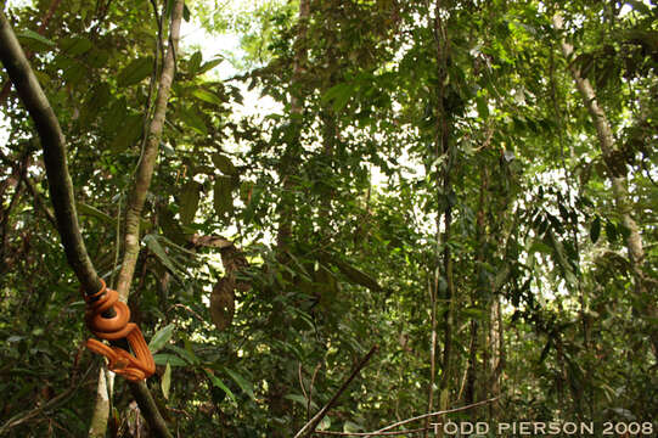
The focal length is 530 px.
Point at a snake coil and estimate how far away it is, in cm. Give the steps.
Position in the image: (116, 333)
Edge pixels: (94, 293), (142, 378)
Span in pixels = sqrt((142 - 94)^2 + (378 - 293)^2) = 98 px
Actual span: about 21.7 cm
Depth = focal length * actual span / span in pixels = 530 * 21.7 / 98 = 117.4 cm
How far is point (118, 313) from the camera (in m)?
1.169
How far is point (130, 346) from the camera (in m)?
1.192
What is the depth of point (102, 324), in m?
1.154
